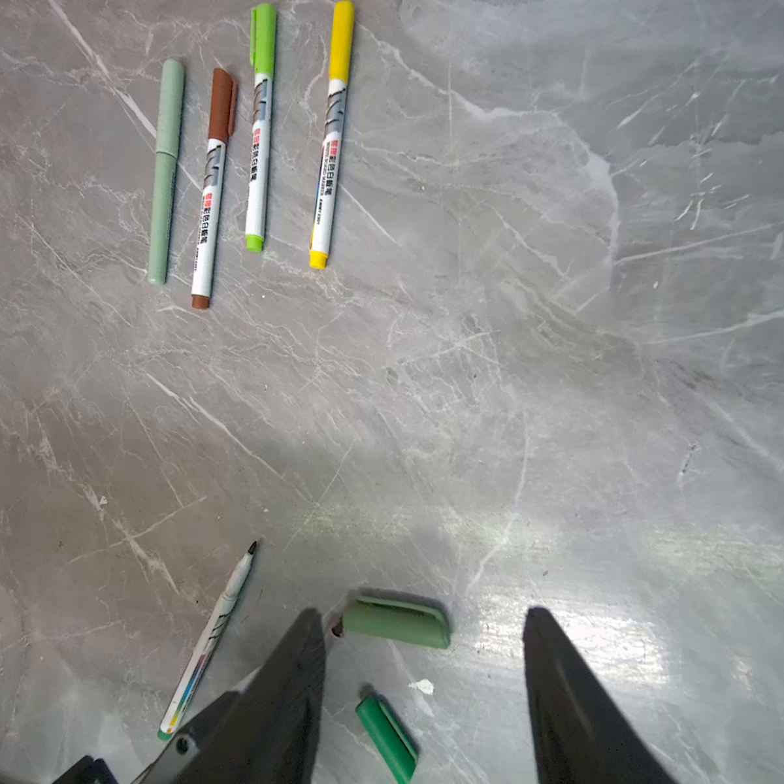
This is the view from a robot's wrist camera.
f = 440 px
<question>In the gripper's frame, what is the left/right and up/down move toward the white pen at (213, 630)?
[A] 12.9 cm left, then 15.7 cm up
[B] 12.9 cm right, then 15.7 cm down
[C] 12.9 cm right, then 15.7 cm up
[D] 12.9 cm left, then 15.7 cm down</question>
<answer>D</answer>
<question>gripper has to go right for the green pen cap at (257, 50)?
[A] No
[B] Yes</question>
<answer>A</answer>
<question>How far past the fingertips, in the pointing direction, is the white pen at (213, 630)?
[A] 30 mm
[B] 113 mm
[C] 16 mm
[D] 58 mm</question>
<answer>B</answer>
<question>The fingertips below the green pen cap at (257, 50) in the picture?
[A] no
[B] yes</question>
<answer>B</answer>
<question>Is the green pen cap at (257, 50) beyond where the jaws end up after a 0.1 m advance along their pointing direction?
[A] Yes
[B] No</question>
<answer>A</answer>
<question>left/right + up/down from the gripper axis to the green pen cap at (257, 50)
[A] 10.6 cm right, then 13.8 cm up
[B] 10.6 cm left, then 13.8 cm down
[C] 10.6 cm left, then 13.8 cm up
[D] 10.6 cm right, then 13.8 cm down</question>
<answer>C</answer>
